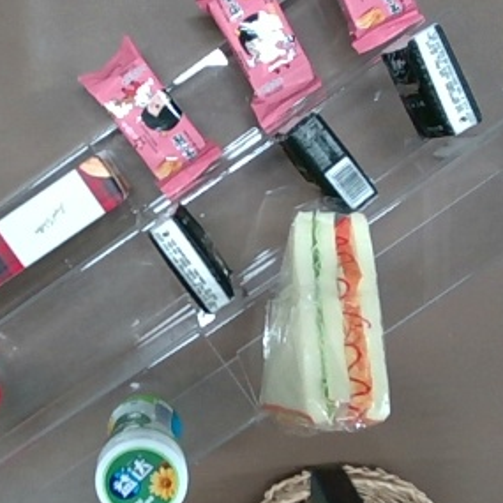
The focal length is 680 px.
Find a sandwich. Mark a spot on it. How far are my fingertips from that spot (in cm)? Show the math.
Where the fingertips would meet: at (116, 474), depth: about 15.5 cm
Sandwich: at (329, 318), depth: about 40.6 cm
Forward = object depth - fingertip depth = 40.6 - 15.5 = 25.1 cm
Right of the fingertips: about 11.1 cm
Down from the fingertips: about -0.7 cm
Straight-line distance = sqrt(forward^2 + right^2 + down^2) = sqrt(25.1^2 + 11.1^2 + (-0.7)^2) = 27.5 cm
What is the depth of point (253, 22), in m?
0.530
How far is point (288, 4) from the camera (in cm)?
59.2
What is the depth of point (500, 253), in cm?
61.3
